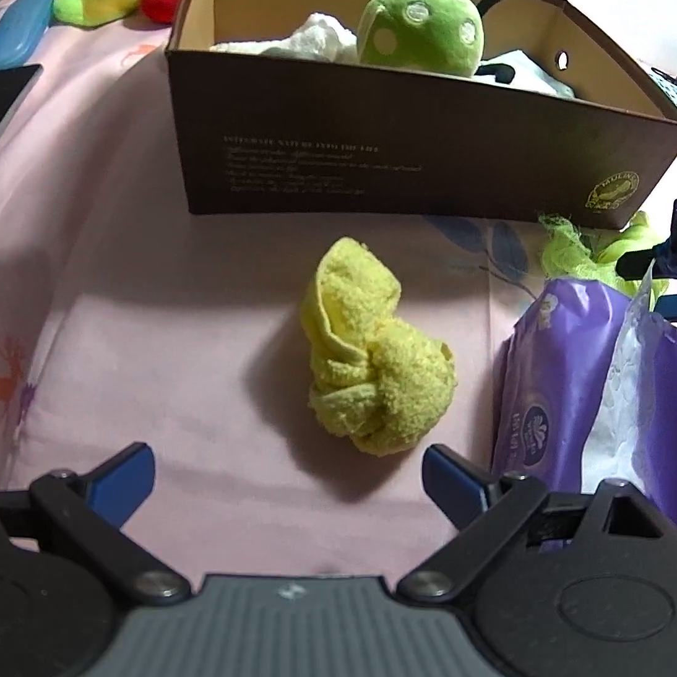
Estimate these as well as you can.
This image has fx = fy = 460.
Can u tell how long the yellow cloth at pixel <385, 379> is
Use a full sentence. -> The overall length of the yellow cloth at pixel <385, 379> works out to 8.1 cm.
The yellow cloth at pixel <385, 379>: how wide? Use a full sentence. -> The yellow cloth at pixel <385, 379> is roughly 5.3 cm across.
From where this photo was taken, how far away is the blue case? Use a full sentence. -> The blue case appears at a camera distance of 35.7 cm.
What's the z-distance of the brown cardboard box from the camera? Use a full sentence. -> The range from the camera to the brown cardboard box is 21.1 cm.
